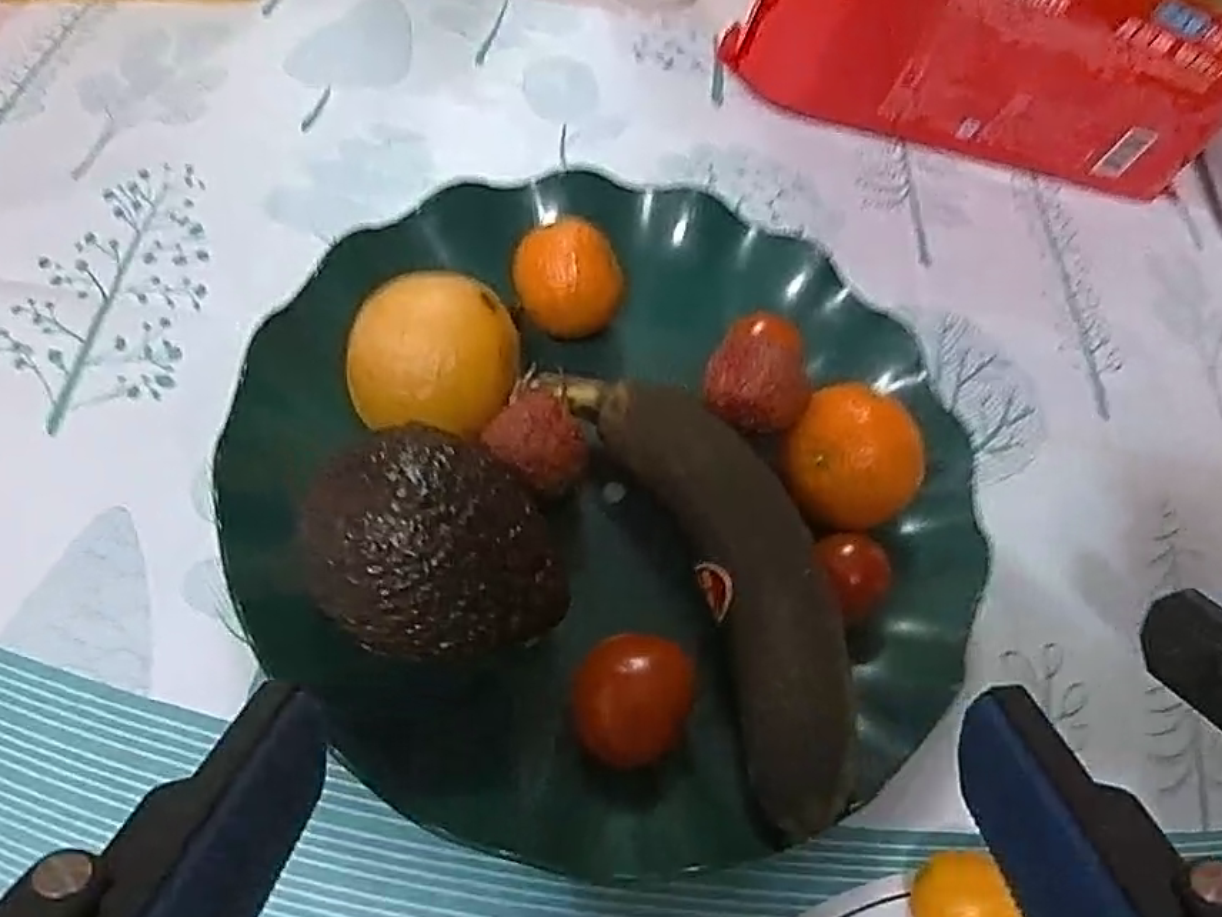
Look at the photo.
Input: Can the hand, opened 40 mm, get around the avocado seen at <426, 552>?
Output: no
Input: Tell me the distance from the camera to the green plate. In millimeters, please. Leave out the unit.
Output: 223
Input: What is the depth value of the avocado seen at <426, 552> in millimeters? Leave out the unit.
Output: 200
